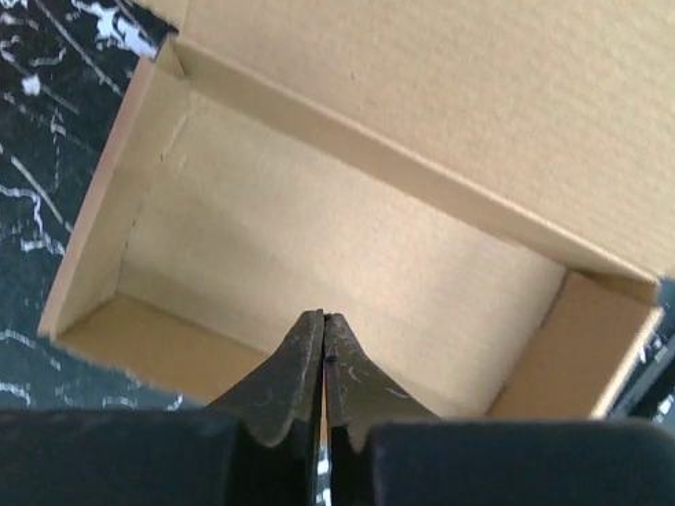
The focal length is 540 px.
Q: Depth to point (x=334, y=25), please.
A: 13.7 centimetres
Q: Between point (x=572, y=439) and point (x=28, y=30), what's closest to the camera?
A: point (x=572, y=439)
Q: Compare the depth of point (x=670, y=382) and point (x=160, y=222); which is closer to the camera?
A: point (x=160, y=222)
